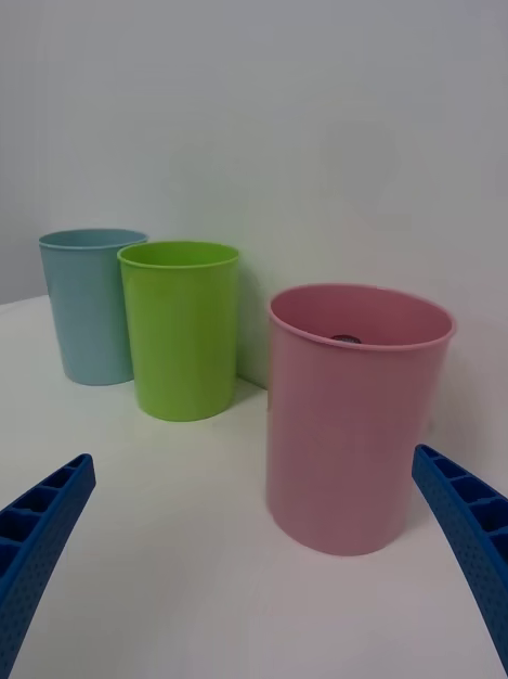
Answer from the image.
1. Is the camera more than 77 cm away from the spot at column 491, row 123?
Nope
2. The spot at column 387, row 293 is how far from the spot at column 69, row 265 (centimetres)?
It comes to 42.8 cm.
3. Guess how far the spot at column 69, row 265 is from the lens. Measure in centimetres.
Looks like 59.4 cm.
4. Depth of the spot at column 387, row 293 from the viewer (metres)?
It's about 0.441 m away.
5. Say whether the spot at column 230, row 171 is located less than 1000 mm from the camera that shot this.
Yep
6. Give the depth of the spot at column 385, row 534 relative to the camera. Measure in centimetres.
It's 40.8 cm away.
